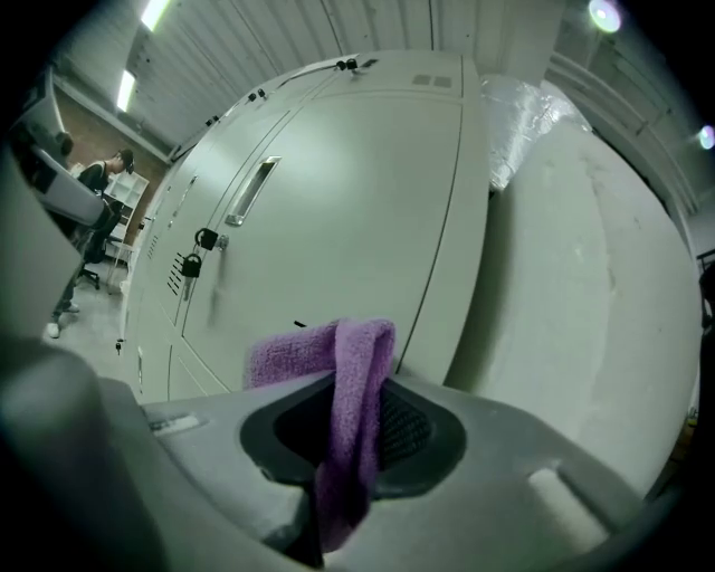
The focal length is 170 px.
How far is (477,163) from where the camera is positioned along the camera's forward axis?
0.385 feet

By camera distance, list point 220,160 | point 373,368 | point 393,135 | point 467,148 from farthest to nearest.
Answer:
point 220,160
point 393,135
point 467,148
point 373,368

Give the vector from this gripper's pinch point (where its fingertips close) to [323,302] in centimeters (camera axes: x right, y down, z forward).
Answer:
(-1.9, -4.1, 2.1)

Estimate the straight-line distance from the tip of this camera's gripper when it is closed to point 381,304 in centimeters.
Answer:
4.8

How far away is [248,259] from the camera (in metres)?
0.15

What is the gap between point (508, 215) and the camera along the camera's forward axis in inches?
5.66

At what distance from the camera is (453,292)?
0.349 feet

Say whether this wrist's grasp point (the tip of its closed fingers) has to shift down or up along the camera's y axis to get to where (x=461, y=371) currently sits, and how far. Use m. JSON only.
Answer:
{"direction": "down", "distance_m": 0.024}

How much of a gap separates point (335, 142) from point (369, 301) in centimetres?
18.7

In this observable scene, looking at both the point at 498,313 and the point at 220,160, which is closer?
the point at 498,313

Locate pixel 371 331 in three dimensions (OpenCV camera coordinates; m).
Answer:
(0.008, 0.025, 0.093)

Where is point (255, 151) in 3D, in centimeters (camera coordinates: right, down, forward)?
(-16.5, -21.9, 20.4)

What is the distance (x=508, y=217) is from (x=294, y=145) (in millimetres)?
278

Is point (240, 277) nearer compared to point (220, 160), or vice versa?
point (240, 277)

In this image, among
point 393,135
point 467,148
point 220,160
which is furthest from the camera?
point 220,160

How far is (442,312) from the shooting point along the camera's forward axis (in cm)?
10.6

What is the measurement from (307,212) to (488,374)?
0.22 m

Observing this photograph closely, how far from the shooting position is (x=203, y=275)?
173mm

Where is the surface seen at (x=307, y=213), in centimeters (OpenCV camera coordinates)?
(-4.7, -6.8, 14.7)

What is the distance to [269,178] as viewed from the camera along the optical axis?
0.573 ft

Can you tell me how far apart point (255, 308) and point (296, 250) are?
0.218 feet

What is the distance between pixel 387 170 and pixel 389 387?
0.17m

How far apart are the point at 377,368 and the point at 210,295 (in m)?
0.20

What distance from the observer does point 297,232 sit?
14.5cm

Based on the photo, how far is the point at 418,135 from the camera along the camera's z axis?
0.14 meters

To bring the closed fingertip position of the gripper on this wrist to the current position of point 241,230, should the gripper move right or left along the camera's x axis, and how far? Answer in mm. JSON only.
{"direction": "left", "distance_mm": 126}

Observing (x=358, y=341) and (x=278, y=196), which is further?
(x=278, y=196)
